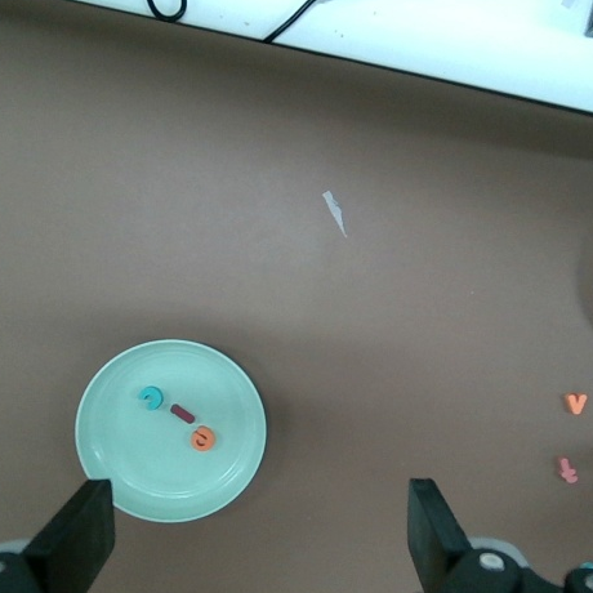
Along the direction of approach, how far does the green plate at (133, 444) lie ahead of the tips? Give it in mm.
~367 mm
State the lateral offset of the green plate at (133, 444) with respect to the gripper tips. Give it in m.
left by 0.165 m
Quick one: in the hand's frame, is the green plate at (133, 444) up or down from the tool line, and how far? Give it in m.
down by 0.126 m
